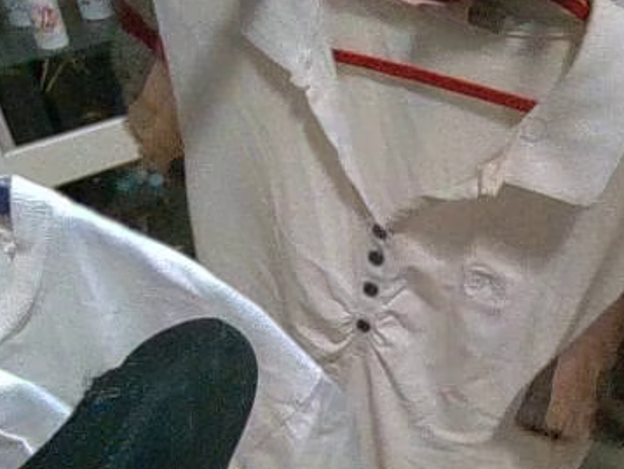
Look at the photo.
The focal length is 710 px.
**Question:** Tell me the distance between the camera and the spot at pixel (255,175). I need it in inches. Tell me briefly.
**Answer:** Close to 18.1 in.

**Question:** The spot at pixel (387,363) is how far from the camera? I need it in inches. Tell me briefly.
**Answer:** Close to 18.4 in.

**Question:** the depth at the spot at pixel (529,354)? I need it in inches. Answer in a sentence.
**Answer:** That's 16.0 in.

